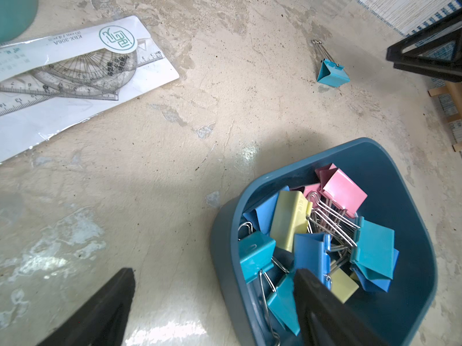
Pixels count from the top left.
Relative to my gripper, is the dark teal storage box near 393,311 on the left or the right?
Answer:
Right.
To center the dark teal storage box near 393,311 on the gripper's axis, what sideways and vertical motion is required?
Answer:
166 mm to the right and 108 mm down.
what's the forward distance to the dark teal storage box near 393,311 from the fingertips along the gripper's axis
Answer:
About 44 mm.
